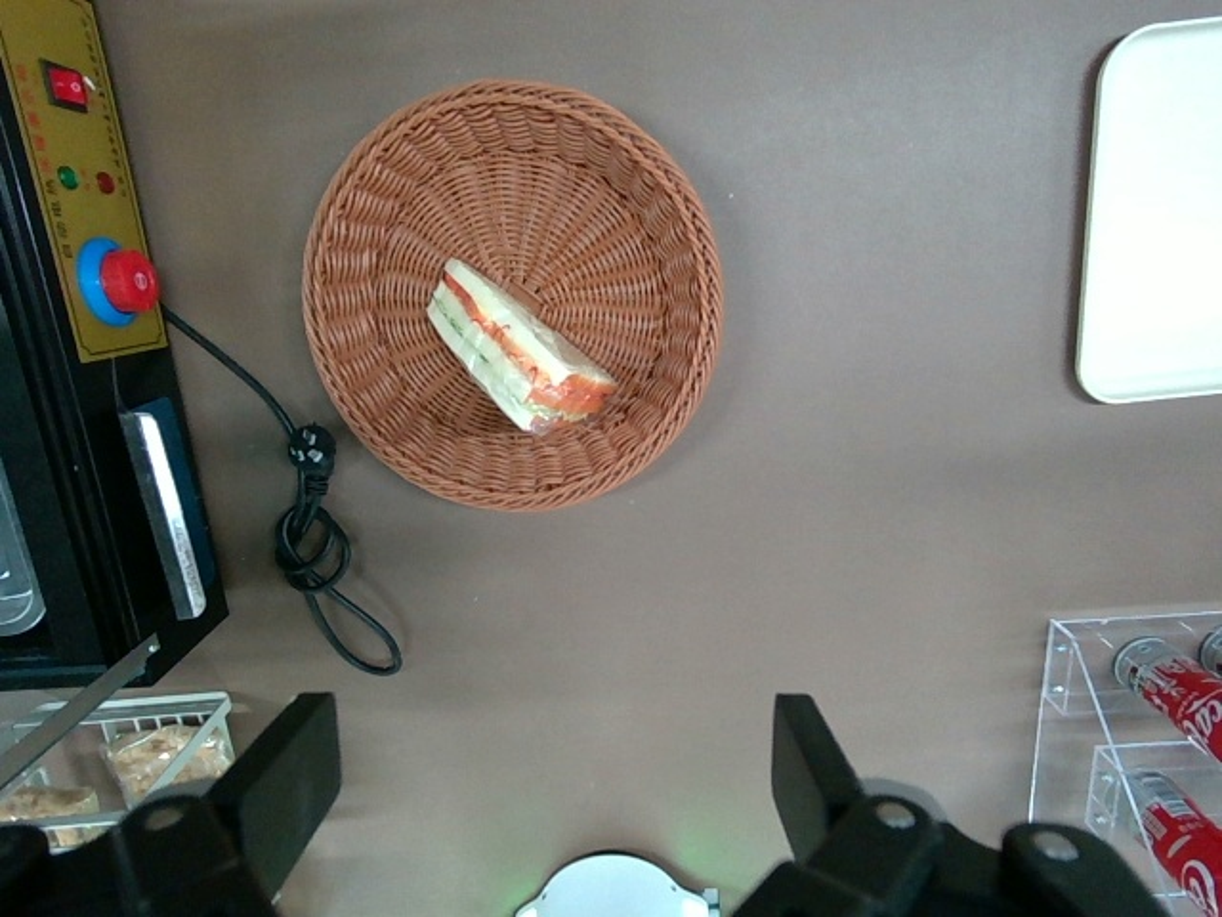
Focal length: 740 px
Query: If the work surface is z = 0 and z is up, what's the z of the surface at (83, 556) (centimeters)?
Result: 13.9
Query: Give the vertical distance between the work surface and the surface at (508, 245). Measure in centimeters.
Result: 2.0
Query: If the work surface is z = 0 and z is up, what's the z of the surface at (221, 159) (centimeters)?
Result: 0.0
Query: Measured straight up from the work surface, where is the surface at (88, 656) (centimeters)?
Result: 13.9
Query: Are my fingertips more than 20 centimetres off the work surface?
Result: Yes.
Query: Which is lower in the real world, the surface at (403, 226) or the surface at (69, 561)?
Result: surface at (403, 226)
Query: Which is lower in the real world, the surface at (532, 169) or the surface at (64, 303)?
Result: surface at (532, 169)
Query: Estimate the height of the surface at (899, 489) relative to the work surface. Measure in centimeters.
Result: 0.0
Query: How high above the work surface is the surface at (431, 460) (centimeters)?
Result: 4.7
